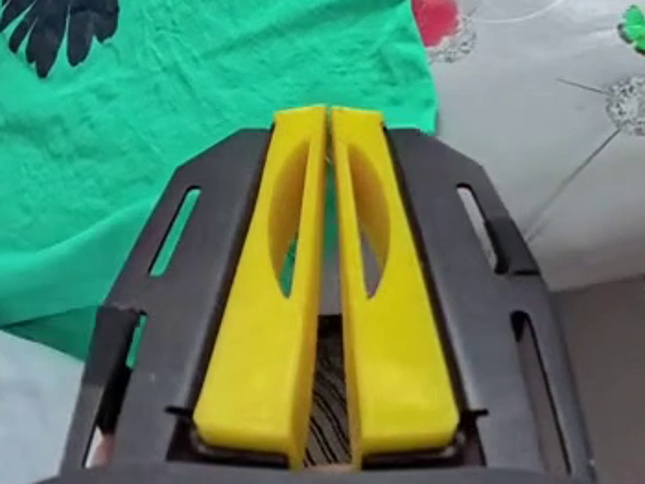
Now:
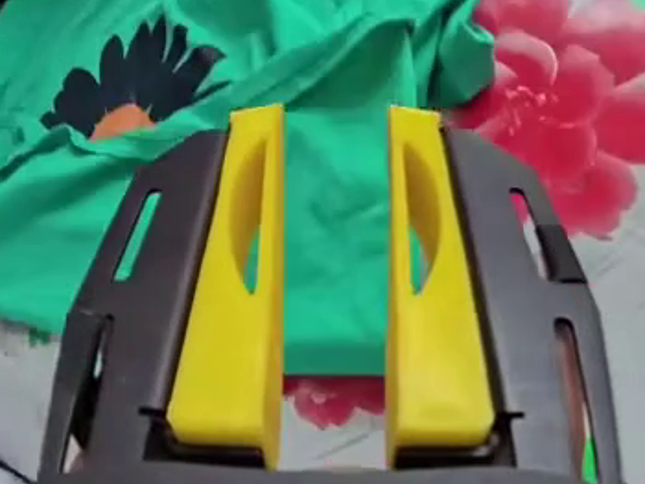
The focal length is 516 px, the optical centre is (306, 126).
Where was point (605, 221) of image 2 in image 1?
out of view
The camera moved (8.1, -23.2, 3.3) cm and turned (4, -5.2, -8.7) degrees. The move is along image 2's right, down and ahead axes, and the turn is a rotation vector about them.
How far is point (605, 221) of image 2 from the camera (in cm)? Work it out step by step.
Match in image 1: out of view, so can't triangulate
Estimated depth: about 33.5 cm
